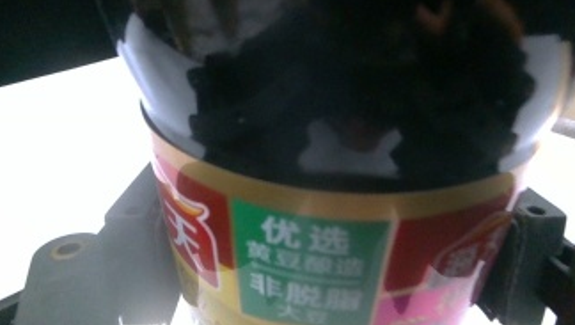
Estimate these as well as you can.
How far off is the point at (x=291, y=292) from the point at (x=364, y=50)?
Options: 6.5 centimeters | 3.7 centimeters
3.7 centimeters
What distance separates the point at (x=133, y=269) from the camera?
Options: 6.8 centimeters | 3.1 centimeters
6.8 centimeters
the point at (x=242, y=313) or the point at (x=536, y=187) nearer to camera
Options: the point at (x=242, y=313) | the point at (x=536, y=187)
the point at (x=242, y=313)
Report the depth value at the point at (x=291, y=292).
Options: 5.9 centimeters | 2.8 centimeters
5.9 centimeters
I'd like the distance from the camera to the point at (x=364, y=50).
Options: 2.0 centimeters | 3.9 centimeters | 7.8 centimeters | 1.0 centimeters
3.9 centimeters
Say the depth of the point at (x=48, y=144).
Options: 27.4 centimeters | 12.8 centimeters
27.4 centimeters
